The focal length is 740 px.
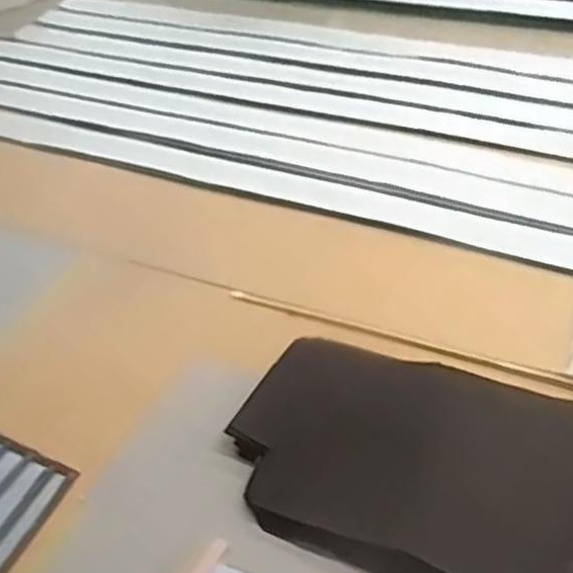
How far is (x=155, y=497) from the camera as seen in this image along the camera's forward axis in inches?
21.71

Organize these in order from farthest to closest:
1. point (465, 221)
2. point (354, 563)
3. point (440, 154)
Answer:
point (440, 154) > point (465, 221) > point (354, 563)

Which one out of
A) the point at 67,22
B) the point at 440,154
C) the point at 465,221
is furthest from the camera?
the point at 67,22

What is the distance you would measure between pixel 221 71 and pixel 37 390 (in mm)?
597

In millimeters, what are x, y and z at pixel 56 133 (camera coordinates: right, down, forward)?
(-313, -208, 974)

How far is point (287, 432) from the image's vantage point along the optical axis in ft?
1.937

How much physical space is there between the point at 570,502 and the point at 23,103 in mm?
835

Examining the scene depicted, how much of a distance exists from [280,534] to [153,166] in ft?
1.802

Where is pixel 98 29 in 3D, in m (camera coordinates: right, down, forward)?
(-0.316, -0.431, 1.206)

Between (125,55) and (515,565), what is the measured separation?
916mm

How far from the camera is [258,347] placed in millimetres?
660

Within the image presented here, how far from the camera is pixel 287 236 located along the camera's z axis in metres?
0.893

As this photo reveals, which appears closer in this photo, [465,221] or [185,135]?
[465,221]

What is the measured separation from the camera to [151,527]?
53.4cm

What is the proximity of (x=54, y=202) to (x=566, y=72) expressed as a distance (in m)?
0.726

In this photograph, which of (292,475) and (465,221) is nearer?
(292,475)

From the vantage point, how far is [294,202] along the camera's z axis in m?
0.876

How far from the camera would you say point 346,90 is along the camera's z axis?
1015 mm

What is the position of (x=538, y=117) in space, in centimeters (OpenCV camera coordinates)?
(31.7, -21.5, 95.8)

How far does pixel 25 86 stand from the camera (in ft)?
3.423

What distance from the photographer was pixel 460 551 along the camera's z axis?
0.526 metres

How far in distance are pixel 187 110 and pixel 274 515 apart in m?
0.614

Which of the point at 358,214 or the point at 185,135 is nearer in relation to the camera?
the point at 358,214
